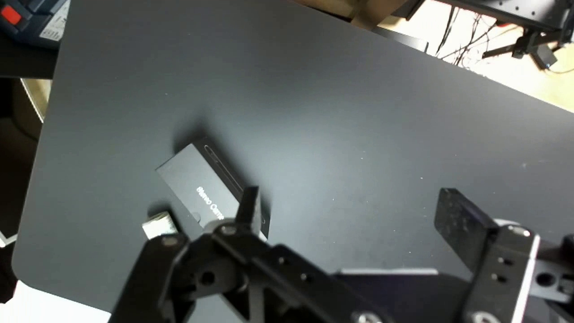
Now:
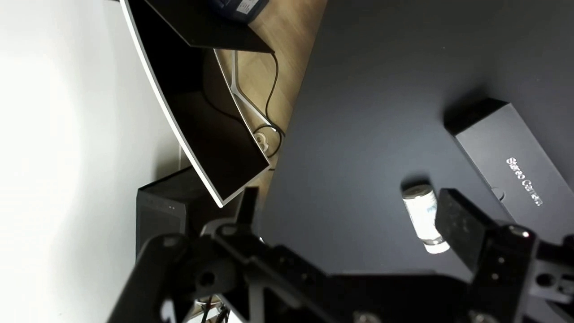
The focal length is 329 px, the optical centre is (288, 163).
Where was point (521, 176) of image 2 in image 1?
[208, 201]
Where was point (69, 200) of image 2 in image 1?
out of view
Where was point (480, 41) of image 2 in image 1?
[193, 90]
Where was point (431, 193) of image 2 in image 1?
[166, 217]
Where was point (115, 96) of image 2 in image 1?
out of view
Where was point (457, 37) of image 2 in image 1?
[175, 85]
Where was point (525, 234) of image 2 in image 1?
on the gripper
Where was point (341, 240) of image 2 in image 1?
[101, 270]
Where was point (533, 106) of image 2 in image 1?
[239, 143]
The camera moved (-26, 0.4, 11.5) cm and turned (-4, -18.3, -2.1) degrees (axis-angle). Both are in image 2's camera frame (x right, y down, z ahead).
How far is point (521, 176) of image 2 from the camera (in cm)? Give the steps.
Match in image 1: (208, 201)
Lens distortion: small
Corrected for the turn = (208, 201) rotated by (4, 18.3, 2.1) degrees = (314, 176)
Parallax in x = 314 - 521 = -207 px
Pixels from centre = 314 - 288 = 26 px
Depth = (focal length · move right - pixels from centre · move ahead) / parallax = (329 · (-26) - 26 · 11.5) / (-207) = (-8554 - 299) / (-207) = -8853 / (-207) = 42.8 cm
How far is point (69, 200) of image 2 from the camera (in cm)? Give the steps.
Match in image 1: out of view, so can't triangulate
Depth ≈ 101.7 cm
